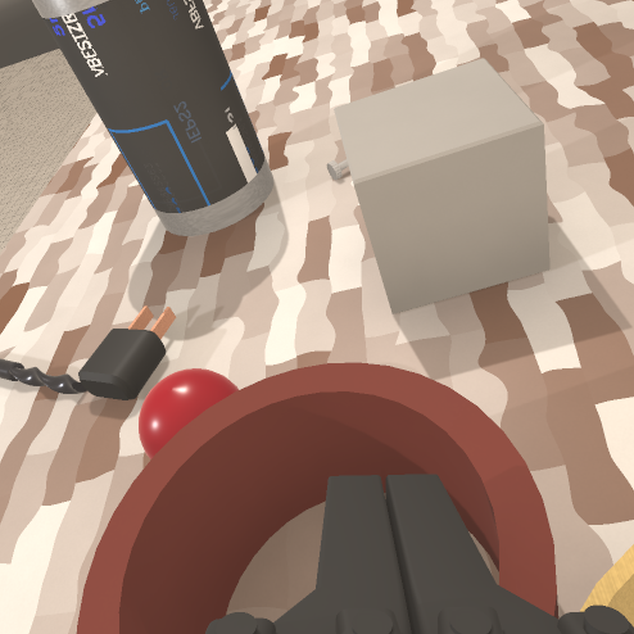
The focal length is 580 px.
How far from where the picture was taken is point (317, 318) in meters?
0.233

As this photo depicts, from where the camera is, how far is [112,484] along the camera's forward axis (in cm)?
20.4

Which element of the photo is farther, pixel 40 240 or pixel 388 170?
pixel 40 240

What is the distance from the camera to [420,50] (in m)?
0.399

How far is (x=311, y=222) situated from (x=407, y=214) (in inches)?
3.92

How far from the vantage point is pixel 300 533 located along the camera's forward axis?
16.9 centimetres

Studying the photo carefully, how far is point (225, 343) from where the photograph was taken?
0.240m

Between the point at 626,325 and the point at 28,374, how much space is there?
0.776 ft

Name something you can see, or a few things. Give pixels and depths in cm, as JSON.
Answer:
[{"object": "plug", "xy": [127, 357], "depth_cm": 22.7}, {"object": "cube", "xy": [449, 184], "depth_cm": 18.6}, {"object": "bolt", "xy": [336, 170], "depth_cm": 30.1}, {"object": "ball", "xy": [179, 404], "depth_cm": 17.3}, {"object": "bottle", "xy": [157, 86], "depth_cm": 25.7}]

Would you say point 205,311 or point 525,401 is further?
point 205,311

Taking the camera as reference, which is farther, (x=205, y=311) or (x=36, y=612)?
(x=205, y=311)

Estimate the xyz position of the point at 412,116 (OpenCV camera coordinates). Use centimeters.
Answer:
(3.3, -7.0, 20.2)

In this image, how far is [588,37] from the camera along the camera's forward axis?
0.338 m

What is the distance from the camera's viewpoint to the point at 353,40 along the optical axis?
1.485 ft

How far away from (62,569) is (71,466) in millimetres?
41

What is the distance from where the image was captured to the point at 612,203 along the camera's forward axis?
23.0cm

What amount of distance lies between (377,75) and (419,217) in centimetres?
23.6

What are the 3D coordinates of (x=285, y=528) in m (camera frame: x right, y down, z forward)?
(-0.009, 0.062, 0.171)
